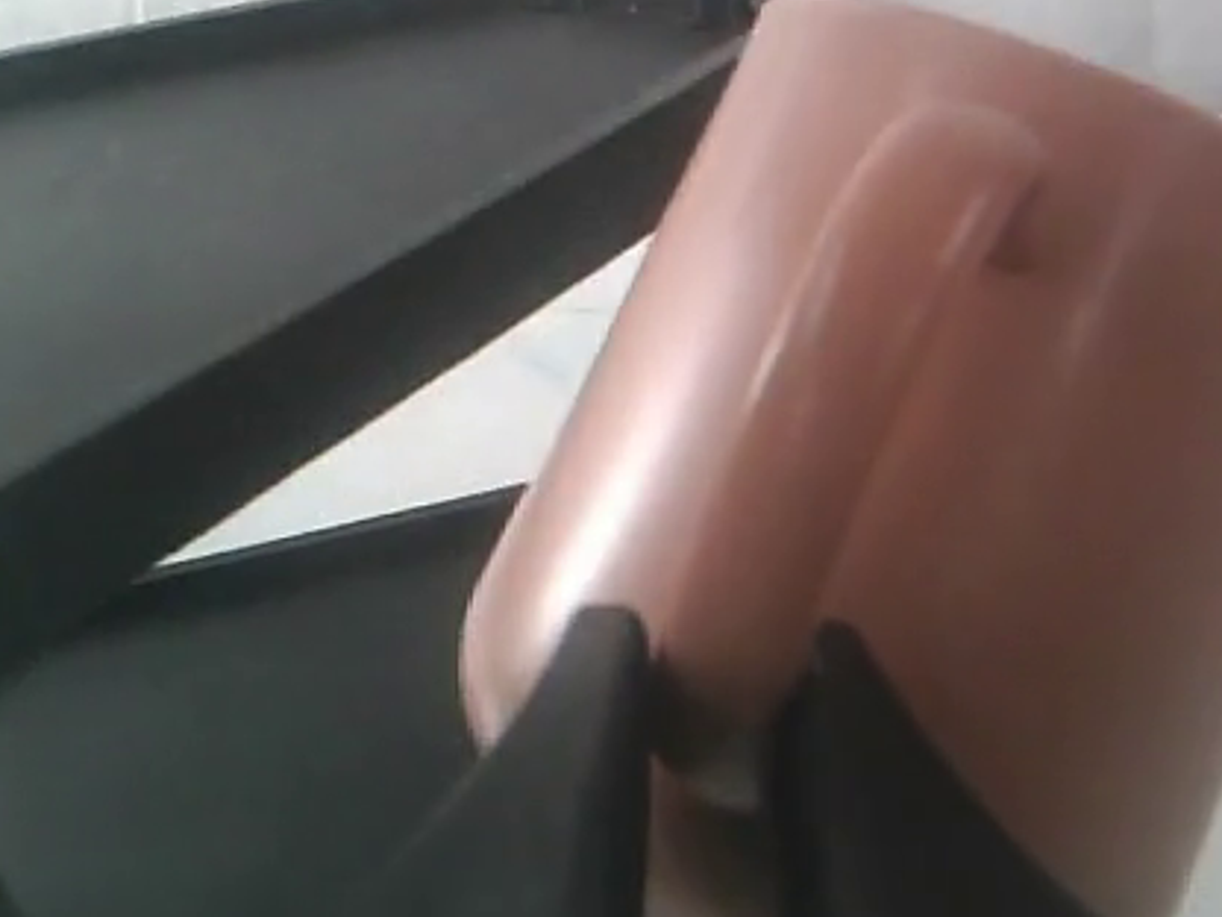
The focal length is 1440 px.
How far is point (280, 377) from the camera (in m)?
0.206
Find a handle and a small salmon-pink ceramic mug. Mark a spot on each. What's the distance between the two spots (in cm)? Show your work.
Handle: pixel (932, 210), depth ≈ 11.0 cm
Small salmon-pink ceramic mug: pixel (997, 362), depth ≈ 11.4 cm
Gap across the image ≈ 1.3 cm
Depth gap = 11.4 − 11.0 = 0.4 cm
Total distance = √(gap across the image² + depth gap²) = √(1.3² + 0.4²) = 1.4 cm
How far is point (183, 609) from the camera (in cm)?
42.7
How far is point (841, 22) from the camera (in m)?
0.125
